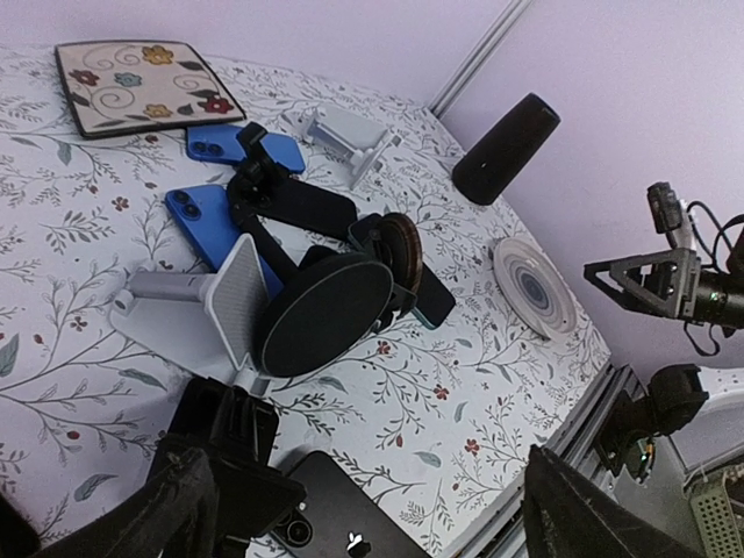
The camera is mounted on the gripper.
jaw tips to the blue phone at 200,209 forward along the tool axis	10.3 inches.
the glossy black phone at 435,302 range from camera	17.3 inches.
the glossy black phone at 435,302 left/right of gripper	Right.
